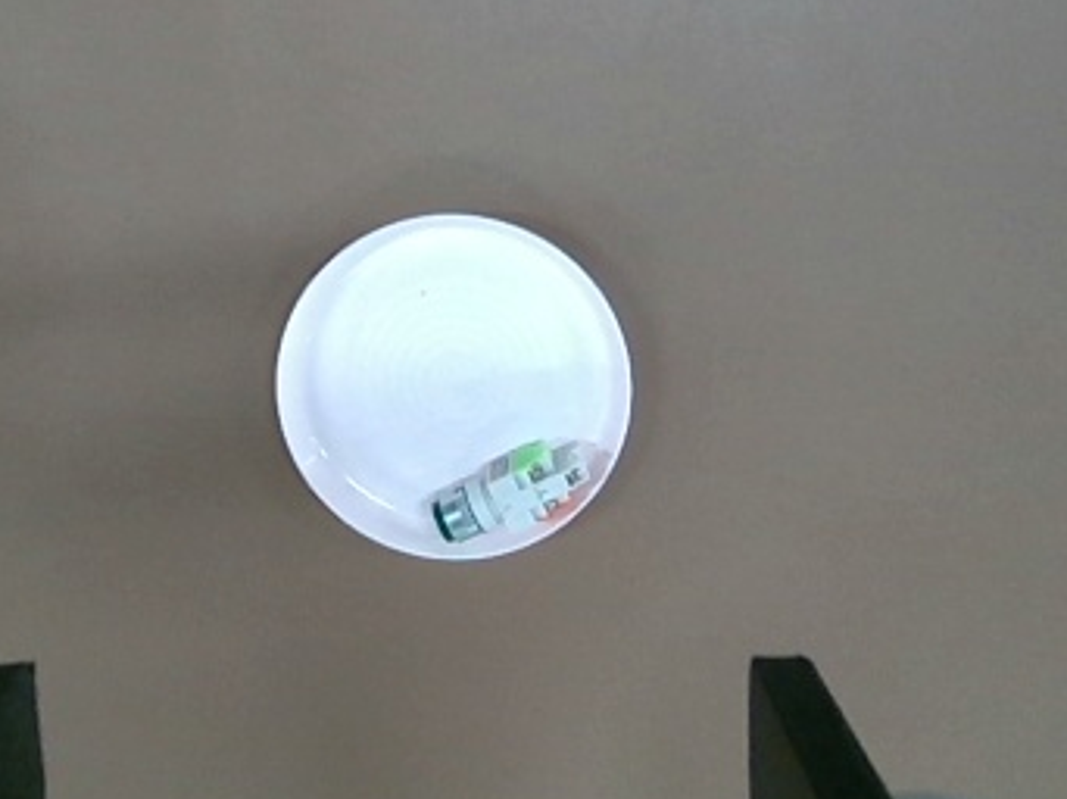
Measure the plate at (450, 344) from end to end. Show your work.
True span ≈ 18.4 cm
Edge pixels: (279, 387), (631, 387)
Span in the image = 631 - 279 = 352 px
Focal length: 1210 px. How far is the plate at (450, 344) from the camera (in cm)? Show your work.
Distance from the camera = focal length × true span / span in the image = 1210 × 18.4 / 352 = 63.2 cm
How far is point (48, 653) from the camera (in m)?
0.68
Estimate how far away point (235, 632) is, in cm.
67.0
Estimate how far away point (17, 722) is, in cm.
14.3
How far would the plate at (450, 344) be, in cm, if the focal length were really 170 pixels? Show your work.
Distance from the camera = focal length × true span / span in the image = 170 × 18.4 / 352 = 8.9 cm
